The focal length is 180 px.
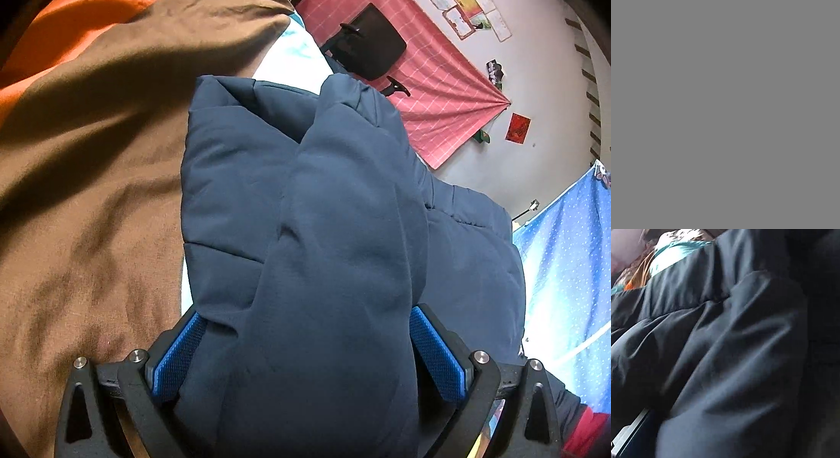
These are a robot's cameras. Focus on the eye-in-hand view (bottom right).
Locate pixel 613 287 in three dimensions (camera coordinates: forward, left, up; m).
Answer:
(0.706, 0.541, 0.276)

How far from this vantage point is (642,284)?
0.572 meters

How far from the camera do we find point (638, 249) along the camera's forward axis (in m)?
0.904

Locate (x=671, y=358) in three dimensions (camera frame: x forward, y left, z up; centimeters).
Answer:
(10.8, 3.4, -0.9)

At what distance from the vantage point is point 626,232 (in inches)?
33.03

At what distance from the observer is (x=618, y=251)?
84.0 centimetres

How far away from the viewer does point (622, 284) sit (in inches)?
27.27

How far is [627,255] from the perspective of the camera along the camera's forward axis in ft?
2.867

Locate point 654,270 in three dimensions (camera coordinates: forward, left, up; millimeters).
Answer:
(507, 228, 235)

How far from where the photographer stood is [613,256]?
32.43 inches

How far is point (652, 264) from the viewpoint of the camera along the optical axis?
1.708 ft

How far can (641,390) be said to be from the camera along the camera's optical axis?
0.329 ft
